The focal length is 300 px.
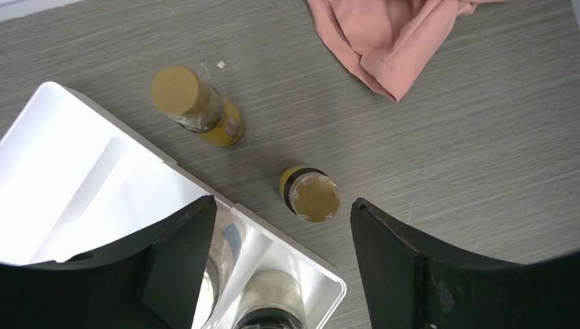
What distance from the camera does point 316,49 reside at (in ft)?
1.04

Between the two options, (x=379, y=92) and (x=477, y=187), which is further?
(x=477, y=187)

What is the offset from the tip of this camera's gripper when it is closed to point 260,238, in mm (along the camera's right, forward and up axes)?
(-24, 163, -57)

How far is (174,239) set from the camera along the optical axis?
9.8cm

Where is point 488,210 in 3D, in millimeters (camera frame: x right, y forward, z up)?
(221, 321, -47)

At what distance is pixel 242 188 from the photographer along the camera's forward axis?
0.32 meters

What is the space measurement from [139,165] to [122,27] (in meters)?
0.15

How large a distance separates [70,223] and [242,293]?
0.637 feet

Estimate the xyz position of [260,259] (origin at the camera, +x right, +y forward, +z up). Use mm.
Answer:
(-26, 302, -93)

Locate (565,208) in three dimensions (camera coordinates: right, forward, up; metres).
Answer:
(0.308, 0.323, -0.044)

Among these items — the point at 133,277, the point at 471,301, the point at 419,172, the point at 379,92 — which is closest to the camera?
the point at 471,301

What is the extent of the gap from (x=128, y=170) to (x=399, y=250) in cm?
30.0

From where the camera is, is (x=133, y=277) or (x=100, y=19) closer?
(x=133, y=277)

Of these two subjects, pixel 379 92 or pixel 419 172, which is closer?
pixel 379 92

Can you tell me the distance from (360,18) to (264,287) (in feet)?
0.92

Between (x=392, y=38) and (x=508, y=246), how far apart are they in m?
0.26

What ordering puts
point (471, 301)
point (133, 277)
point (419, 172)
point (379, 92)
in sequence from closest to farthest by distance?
1. point (471, 301)
2. point (133, 277)
3. point (379, 92)
4. point (419, 172)

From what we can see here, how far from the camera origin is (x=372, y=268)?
4.42 inches

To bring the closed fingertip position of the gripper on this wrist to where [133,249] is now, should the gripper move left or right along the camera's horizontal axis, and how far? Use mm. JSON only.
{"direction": "left", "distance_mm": 40}

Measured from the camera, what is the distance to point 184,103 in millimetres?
165

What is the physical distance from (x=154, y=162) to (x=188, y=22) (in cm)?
15.5

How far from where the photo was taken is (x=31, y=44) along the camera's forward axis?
0.31 metres

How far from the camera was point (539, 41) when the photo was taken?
32.4cm

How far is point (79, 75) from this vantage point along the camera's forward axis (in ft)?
1.03

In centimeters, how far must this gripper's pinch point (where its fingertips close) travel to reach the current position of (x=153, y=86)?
9.7

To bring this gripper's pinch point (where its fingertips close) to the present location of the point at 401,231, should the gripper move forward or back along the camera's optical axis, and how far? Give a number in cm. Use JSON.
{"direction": "back", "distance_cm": 5.2}

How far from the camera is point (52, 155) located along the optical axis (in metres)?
0.31
